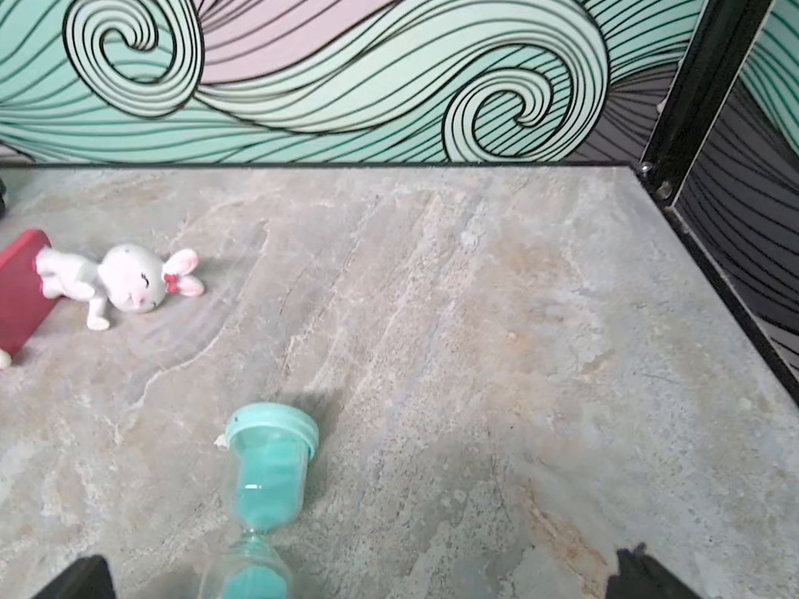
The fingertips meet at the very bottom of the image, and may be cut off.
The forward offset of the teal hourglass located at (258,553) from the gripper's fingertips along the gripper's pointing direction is 8 cm.
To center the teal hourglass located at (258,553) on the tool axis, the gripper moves 4 cm to the left and 9 cm down.
